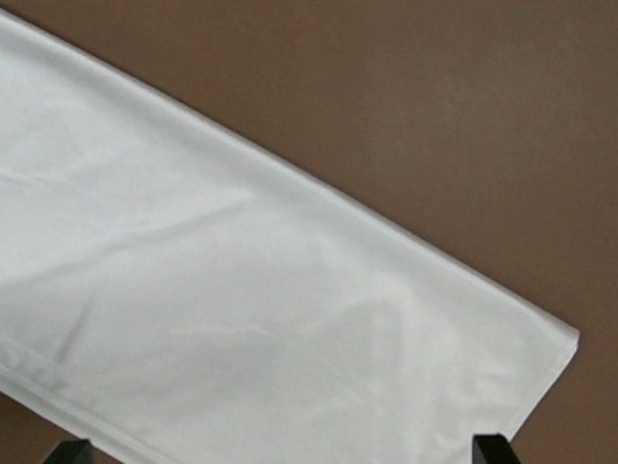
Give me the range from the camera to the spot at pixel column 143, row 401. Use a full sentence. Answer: The spot at pixel column 143, row 401 appears at a camera distance of 58.3 cm.
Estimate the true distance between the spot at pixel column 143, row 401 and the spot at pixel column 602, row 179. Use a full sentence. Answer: The distance of the spot at pixel column 143, row 401 from the spot at pixel column 602, row 179 is about 44.4 cm.
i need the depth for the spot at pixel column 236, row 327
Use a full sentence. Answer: The image puts the spot at pixel column 236, row 327 at a depth of 56.7 cm.
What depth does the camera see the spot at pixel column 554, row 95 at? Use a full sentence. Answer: The camera is separated from the spot at pixel column 554, row 95 by 52.4 cm.
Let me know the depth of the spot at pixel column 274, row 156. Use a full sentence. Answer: By my estimate, the spot at pixel column 274, row 156 is 54.7 cm from the camera.
